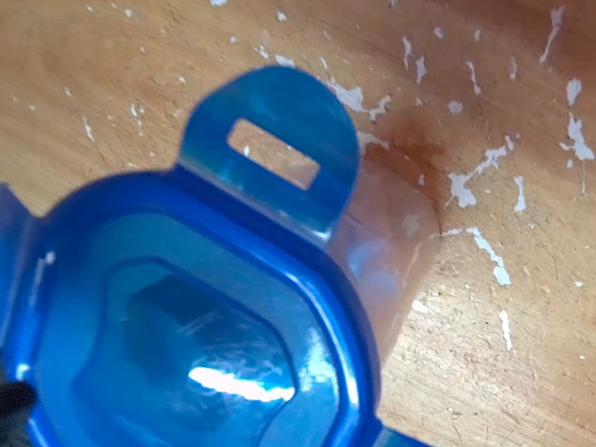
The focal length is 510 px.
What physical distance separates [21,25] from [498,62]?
9.27 inches

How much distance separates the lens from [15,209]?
5.08 inches

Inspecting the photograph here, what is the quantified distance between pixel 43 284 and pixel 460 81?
0.561 ft

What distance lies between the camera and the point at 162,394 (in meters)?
0.12

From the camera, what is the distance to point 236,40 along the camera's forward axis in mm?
259

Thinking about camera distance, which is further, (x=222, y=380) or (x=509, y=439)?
(x=509, y=439)

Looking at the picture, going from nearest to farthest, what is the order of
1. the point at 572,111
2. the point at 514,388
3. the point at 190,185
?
the point at 190,185 < the point at 572,111 < the point at 514,388

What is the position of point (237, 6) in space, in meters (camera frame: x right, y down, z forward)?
(-0.023, -0.091, 0.256)

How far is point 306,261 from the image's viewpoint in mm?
99

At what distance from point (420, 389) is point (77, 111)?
218mm

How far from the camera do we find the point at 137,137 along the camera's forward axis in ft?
0.95

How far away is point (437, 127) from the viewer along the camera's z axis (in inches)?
8.87

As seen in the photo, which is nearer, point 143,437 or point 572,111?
point 143,437

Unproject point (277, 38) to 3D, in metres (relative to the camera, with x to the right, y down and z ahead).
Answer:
(-0.006, -0.078, 0.250)

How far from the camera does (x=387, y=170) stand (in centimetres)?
23.8

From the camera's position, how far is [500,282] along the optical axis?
224mm

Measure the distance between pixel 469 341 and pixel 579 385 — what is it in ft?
0.19

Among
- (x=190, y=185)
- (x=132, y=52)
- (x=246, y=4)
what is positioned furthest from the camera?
(x=132, y=52)

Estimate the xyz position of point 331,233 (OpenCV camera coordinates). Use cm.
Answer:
(0.7, 0.2, 9.9)

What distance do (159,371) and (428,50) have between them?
0.17 meters

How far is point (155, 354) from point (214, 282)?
0.068ft

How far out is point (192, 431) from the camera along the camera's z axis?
11.5 cm
